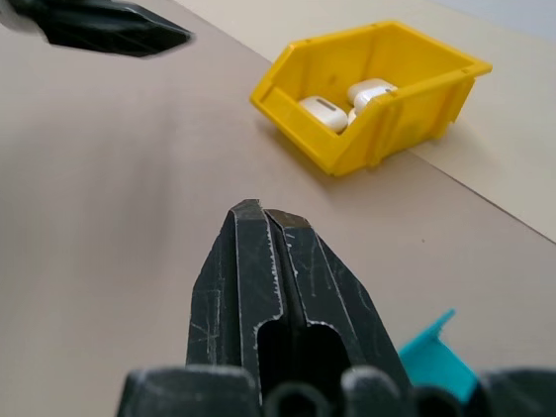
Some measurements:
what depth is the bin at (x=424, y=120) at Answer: The bin at (x=424, y=120) is at a depth of 33.3 cm.
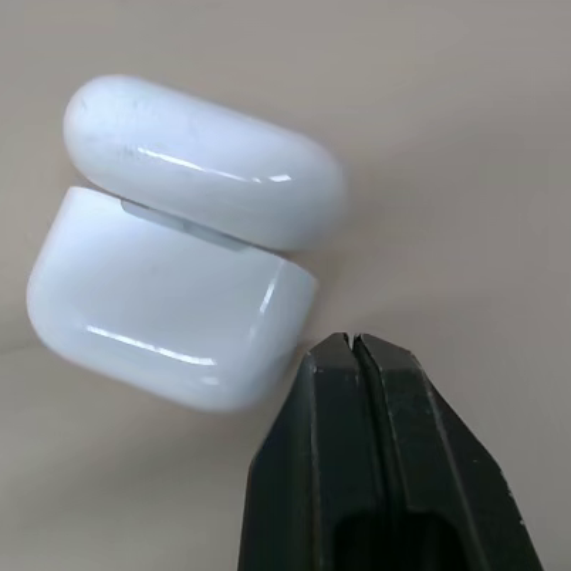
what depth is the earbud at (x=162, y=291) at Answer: The earbud at (x=162, y=291) is at a depth of 9.4 cm.
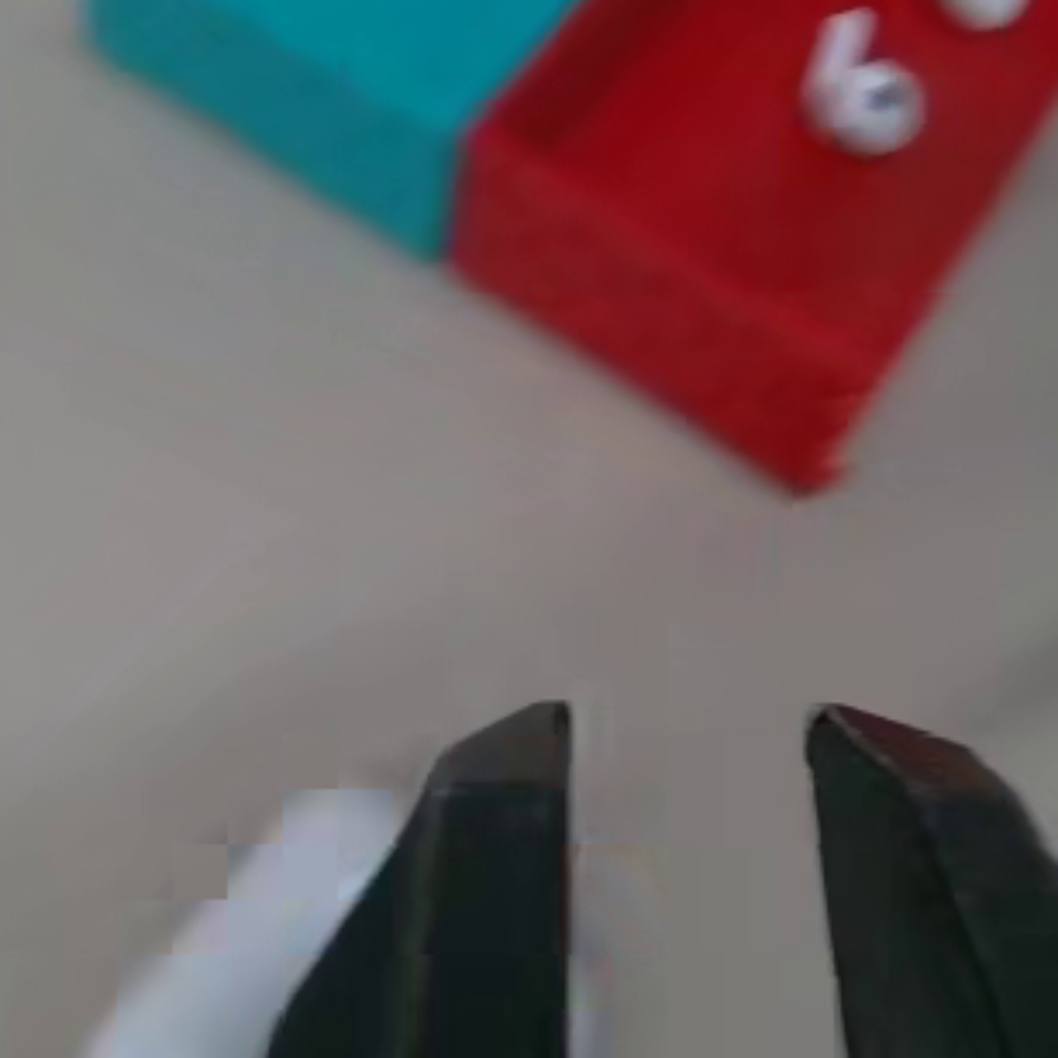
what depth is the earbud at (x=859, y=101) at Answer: The earbud at (x=859, y=101) is at a depth of 23.5 cm.
